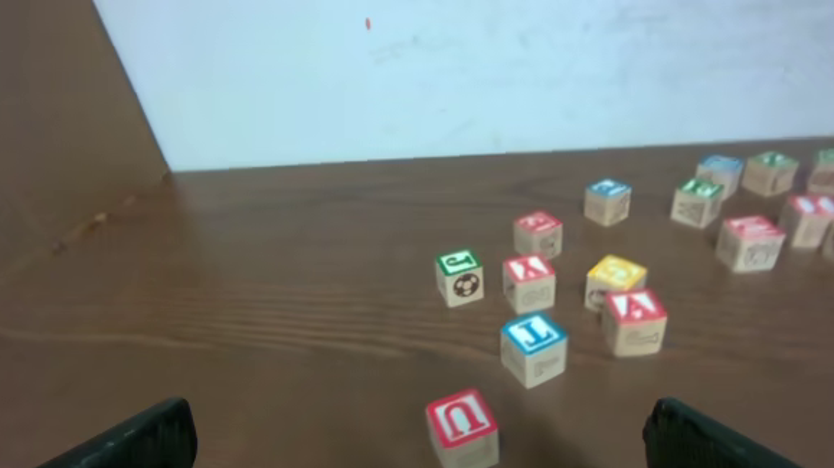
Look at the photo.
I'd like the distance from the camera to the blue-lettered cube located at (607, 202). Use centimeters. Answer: 41.3 cm
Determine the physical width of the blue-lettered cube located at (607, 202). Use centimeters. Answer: 3.8 cm
